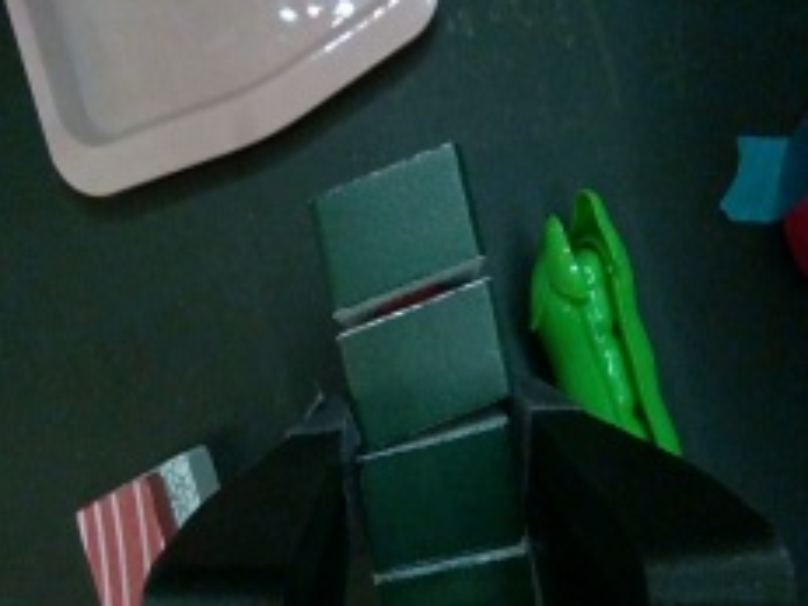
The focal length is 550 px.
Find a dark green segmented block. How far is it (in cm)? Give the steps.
Location: (452, 495)
Endpoints: (365, 507), (516, 477)
Span in the image = √((516 - 365)² + (507 - 477)²) = 154 px
True span ≈ 3.3 cm
Distance from the camera = focal length × true span / span in the image = 550 × 3.3 / 154 = 11.8 cm
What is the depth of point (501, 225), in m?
0.201
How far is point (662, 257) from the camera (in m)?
0.202
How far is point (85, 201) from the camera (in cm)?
19.9
